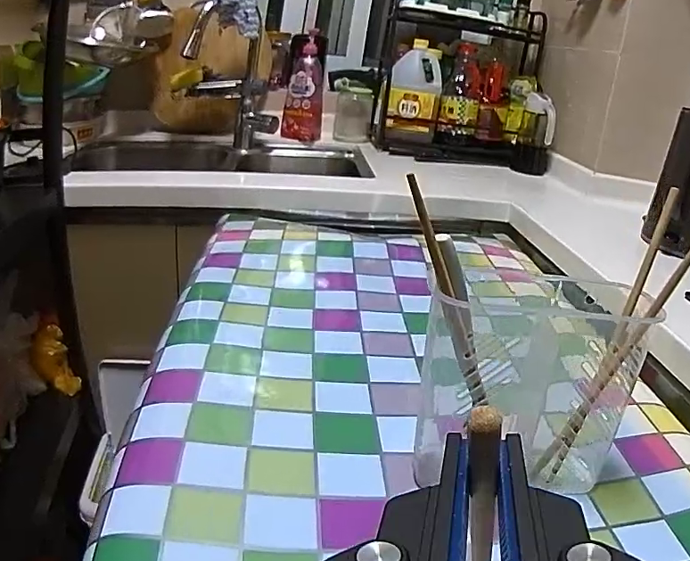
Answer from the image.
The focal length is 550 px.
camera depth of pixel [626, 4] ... 93 centimeters
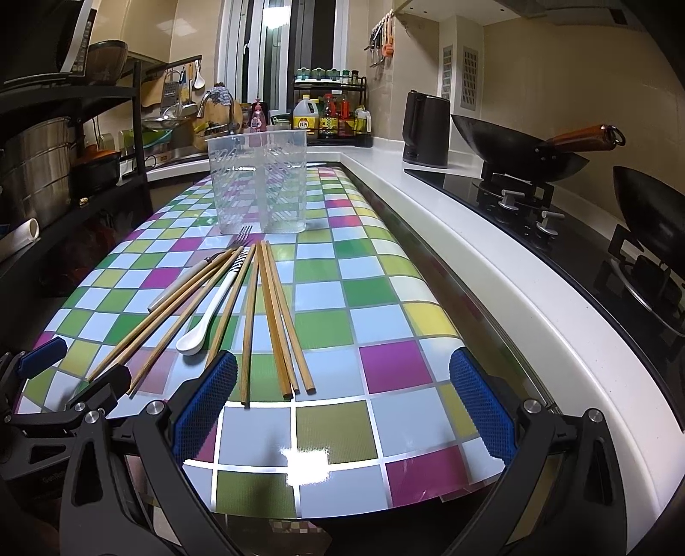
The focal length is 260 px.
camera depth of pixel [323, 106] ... 117 centimeters
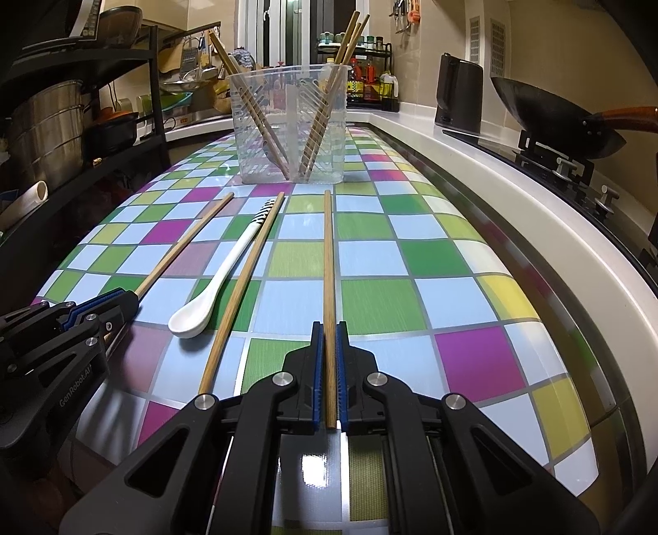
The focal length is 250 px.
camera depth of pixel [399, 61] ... 90 centimeters
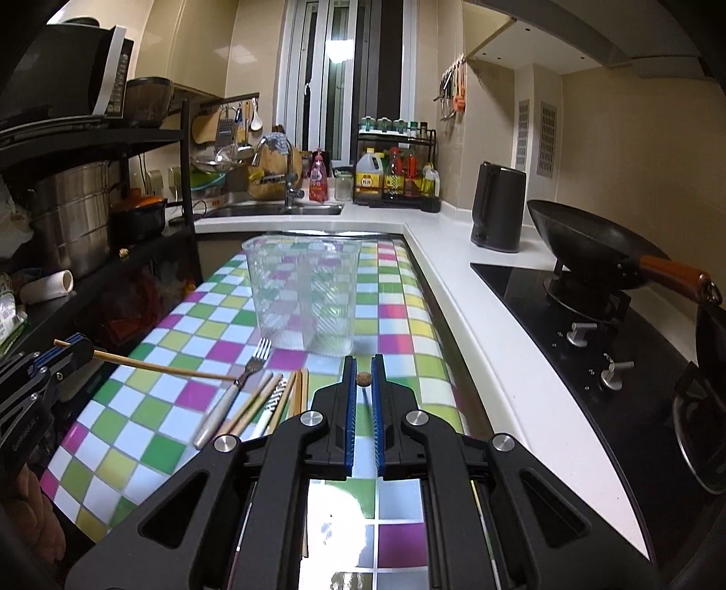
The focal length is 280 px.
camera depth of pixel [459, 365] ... 41 centimeters
